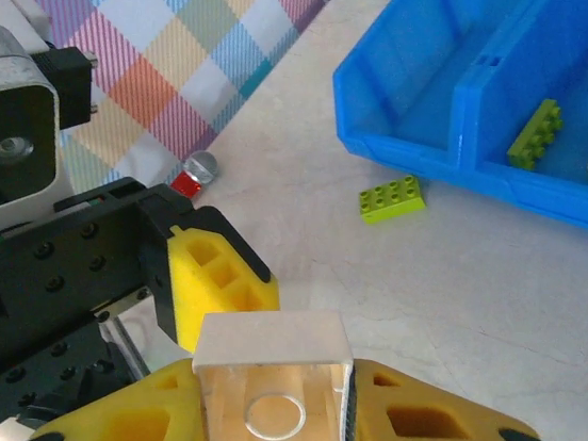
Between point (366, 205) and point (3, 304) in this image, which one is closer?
point (3, 304)

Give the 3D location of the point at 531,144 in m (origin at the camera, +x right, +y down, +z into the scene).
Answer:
(0.205, -0.066, 0.373)

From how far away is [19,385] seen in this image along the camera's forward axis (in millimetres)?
145

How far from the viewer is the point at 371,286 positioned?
412mm

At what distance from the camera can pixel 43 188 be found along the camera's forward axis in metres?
0.123

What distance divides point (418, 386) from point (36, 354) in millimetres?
135

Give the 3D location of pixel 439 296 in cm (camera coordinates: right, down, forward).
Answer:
(12.7, 6.7, 37.1)

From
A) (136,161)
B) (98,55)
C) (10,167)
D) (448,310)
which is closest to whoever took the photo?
(10,167)

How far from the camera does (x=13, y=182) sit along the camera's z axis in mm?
113

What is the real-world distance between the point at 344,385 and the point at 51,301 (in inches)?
4.56

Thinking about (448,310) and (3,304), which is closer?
(3,304)

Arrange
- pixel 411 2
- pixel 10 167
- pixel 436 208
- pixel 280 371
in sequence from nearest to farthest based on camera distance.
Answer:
1. pixel 280 371
2. pixel 10 167
3. pixel 436 208
4. pixel 411 2

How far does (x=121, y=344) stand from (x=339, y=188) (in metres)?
0.357

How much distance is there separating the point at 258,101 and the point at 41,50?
0.629 meters

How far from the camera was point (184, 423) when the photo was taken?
2.52 inches

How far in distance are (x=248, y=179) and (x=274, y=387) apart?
0.538 meters

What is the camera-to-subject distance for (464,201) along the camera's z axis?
40.8 centimetres

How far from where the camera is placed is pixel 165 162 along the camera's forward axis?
2.508ft

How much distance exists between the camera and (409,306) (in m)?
0.380

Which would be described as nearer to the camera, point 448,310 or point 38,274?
point 38,274

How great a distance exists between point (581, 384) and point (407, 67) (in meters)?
0.354

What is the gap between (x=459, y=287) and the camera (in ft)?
1.201

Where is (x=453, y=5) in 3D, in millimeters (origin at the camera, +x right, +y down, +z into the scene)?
(184, -248, 496)
